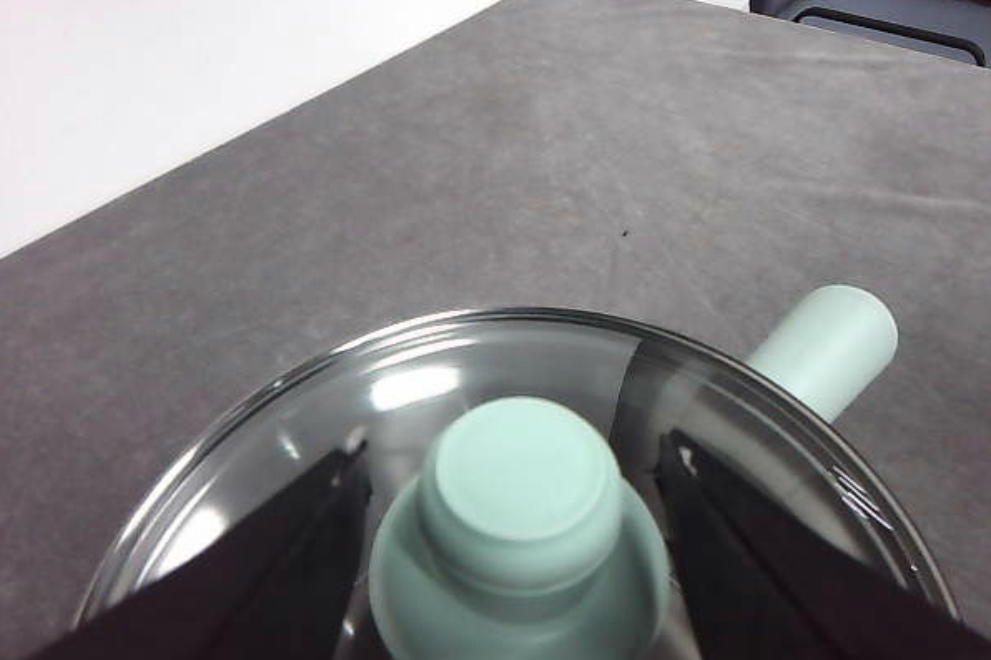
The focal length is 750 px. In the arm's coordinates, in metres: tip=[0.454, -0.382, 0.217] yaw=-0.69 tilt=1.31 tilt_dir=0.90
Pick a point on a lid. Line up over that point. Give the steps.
Lid: pixel (640, 383)
Going straight down, the gripper lands at: (520, 457)
Gap right in the picture ≈ 0.026 m
Gap up in the picture ≈ 0.053 m
Picture right, in the arm's axes = (cos(yaw), sin(yaw)) = (cos(-0.69), sin(-0.69)) = (0.771, -0.637)
Picture up, in the arm's axes = (-sin(yaw), cos(yaw)) = (0.637, 0.771)
Move = gap right × picture right + gap up × picture up = 0.026 × (0.771, -0.637) + 0.053 × (0.637, 0.771) = (0.054, 0.024) m
Goal = tip + move = (0.454, -0.382) + (0.054, 0.024) = (0.508, -0.358) m
Length of the move = √(0.054² + 0.024²) = 0.059 m
Lined up already (within 0.02 m)? 0.059 ≥ 0.02, so no
